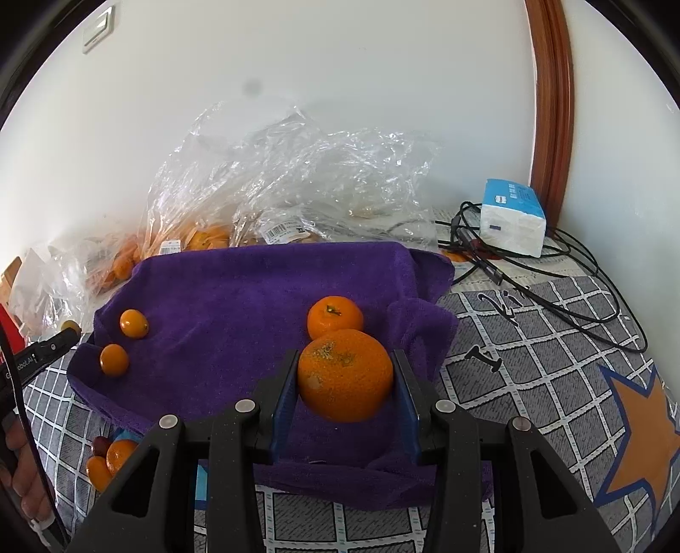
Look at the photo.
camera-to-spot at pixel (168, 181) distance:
11.9 inches
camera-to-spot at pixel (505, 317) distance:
8.1 inches
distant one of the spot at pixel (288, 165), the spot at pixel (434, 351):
the spot at pixel (288, 165)
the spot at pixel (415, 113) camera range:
12.5 inches
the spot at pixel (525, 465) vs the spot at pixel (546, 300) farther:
the spot at pixel (546, 300)
